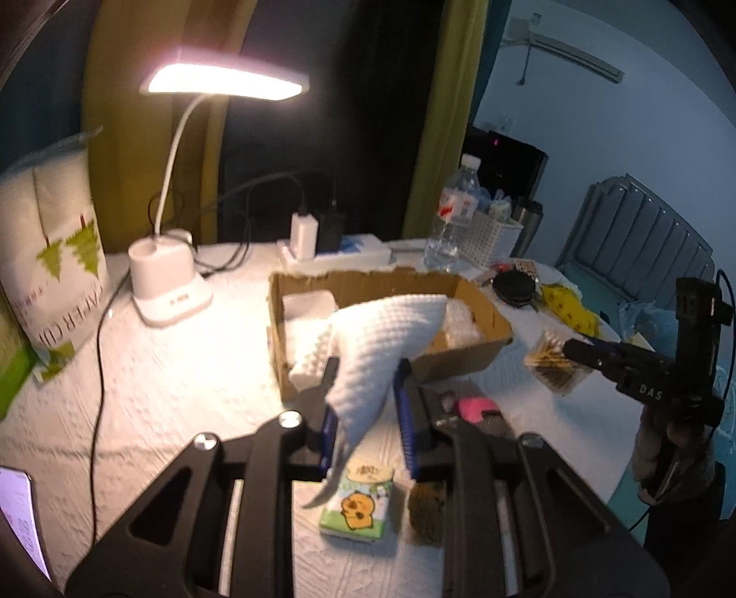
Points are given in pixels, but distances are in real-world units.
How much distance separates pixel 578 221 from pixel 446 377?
2147 mm

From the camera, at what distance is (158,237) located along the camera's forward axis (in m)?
0.277

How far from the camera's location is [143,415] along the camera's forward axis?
0.180 meters

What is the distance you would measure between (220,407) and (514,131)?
2.361 meters

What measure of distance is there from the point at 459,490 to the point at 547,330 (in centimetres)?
21.6

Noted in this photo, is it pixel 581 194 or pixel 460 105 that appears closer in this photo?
pixel 460 105

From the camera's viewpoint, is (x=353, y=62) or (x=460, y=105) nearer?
(x=353, y=62)

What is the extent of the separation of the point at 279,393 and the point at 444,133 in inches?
41.43

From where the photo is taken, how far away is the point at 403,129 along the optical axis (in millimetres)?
958

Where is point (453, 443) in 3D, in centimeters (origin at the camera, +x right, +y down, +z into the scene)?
(2.5, 4.1, 6.8)

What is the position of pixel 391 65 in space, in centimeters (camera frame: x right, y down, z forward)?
(9.5, -85.2, 77.6)

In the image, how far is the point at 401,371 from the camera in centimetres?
10.7

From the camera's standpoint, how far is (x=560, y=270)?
169.9cm

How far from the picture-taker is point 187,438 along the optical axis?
0.183 metres

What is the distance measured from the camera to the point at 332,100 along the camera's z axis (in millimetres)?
731

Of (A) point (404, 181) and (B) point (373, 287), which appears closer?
(B) point (373, 287)

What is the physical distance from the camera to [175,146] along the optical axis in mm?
220

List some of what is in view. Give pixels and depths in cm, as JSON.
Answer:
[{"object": "yellow cartoon", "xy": [359, 504], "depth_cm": 16.0}, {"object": "white waffle-textured cloth", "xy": [391, 341], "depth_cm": 11.0}, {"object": "cardboard box", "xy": [465, 364], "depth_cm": 29.2}]
